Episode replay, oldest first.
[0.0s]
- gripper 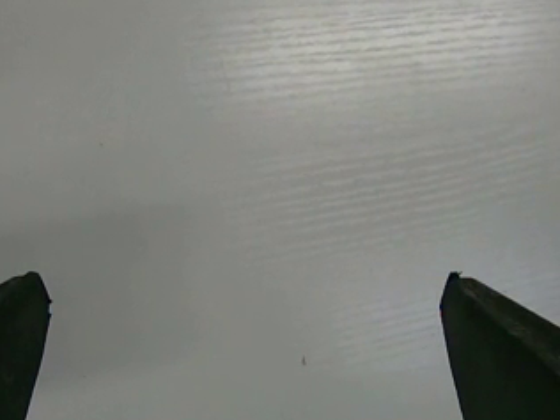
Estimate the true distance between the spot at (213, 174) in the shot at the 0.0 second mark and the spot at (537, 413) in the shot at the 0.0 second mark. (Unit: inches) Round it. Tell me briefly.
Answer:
It's about 8 inches.
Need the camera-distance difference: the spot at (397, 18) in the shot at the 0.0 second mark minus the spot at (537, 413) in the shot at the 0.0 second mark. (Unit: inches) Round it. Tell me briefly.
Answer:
The gap is 8 inches.
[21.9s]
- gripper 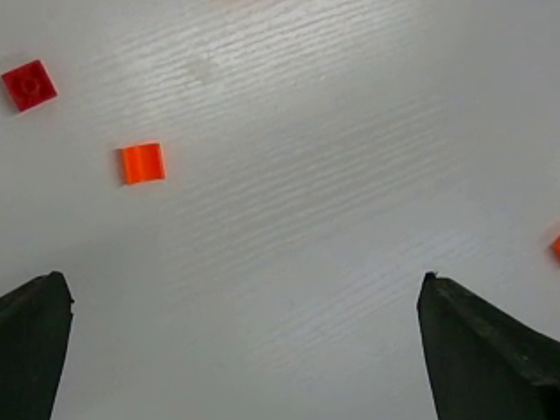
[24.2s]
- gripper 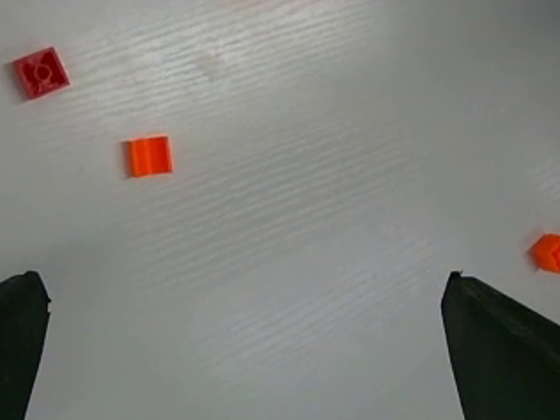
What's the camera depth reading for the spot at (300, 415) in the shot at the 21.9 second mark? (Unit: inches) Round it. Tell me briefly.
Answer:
Maybe 13 inches.
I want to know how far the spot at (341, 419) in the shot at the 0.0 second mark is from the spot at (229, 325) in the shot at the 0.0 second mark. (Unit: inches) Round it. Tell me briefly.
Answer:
Roughly 3 inches in a straight line.
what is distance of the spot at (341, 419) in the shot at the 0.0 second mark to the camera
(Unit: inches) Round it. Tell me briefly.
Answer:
13 inches.
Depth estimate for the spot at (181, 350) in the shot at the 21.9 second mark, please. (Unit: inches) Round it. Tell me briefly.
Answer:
It's about 12 inches away.
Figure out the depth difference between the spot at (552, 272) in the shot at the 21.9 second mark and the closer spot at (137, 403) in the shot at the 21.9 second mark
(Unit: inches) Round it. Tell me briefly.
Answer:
Around 3 inches, I think.
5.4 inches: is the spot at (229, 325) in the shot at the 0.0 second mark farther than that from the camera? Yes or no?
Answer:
Yes
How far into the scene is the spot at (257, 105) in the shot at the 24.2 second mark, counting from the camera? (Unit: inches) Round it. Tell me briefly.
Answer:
Roughly 12 inches from the viewpoint.
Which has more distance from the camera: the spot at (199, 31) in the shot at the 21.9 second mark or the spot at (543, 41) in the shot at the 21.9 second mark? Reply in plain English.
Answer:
The spot at (543, 41) in the shot at the 21.9 second mark, I'd say.
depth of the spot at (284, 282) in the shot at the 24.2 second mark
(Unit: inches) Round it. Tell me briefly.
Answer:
13 inches, roughly.
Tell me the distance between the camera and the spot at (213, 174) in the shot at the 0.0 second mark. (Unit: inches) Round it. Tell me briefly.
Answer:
I'd estimate 12 inches.
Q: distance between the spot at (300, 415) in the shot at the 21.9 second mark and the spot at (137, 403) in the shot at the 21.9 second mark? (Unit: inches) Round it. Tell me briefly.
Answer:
Just about 3 inches.
